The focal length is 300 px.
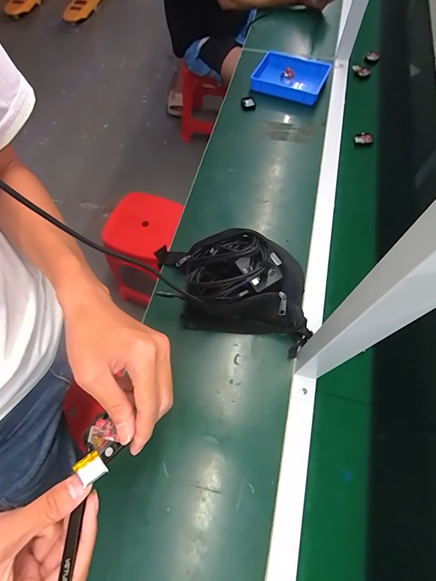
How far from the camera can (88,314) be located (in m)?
0.27

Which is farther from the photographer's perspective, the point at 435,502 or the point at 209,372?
the point at 435,502

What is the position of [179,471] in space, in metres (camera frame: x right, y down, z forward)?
(-0.062, 0.288, 0.482)

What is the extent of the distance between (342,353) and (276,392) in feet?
0.51

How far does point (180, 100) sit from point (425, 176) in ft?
4.50

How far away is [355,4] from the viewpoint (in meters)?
0.82

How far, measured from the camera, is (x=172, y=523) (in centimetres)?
45.1

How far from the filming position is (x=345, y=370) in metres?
0.53

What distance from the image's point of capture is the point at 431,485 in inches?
29.35

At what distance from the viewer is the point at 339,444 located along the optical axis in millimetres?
503

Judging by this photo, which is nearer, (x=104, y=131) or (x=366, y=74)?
(x=366, y=74)

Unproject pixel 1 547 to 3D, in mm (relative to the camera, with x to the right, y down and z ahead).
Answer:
(-138, 164, 193)

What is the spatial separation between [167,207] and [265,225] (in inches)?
18.91

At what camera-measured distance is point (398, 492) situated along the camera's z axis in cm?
77.4

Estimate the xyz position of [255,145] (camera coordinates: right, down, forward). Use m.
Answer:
(0.099, -0.378, 0.789)

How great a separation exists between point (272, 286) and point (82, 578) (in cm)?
41.0

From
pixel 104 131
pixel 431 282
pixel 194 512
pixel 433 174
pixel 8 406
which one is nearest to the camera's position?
pixel 431 282

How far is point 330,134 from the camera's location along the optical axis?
789 mm

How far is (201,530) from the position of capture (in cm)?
44.9

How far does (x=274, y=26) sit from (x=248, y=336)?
1130 mm

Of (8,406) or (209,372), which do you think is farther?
(209,372)

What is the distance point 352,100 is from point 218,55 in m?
0.76

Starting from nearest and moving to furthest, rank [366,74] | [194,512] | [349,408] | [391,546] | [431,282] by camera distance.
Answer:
[431,282] < [194,512] < [349,408] < [391,546] < [366,74]
